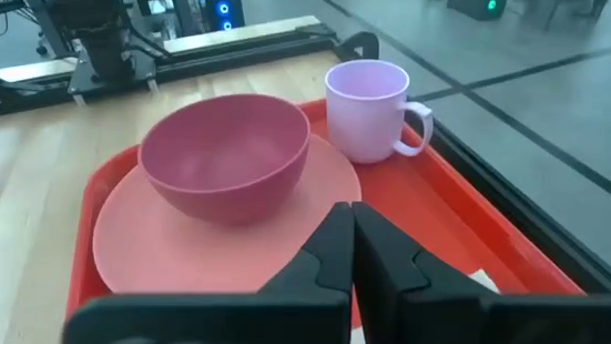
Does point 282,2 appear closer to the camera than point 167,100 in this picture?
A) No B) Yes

A

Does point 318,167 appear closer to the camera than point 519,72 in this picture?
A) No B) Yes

B

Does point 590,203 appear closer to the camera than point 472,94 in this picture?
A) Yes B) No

A

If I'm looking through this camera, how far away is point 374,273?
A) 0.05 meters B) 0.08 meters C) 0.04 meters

B

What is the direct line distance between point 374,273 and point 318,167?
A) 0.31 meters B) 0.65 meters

A

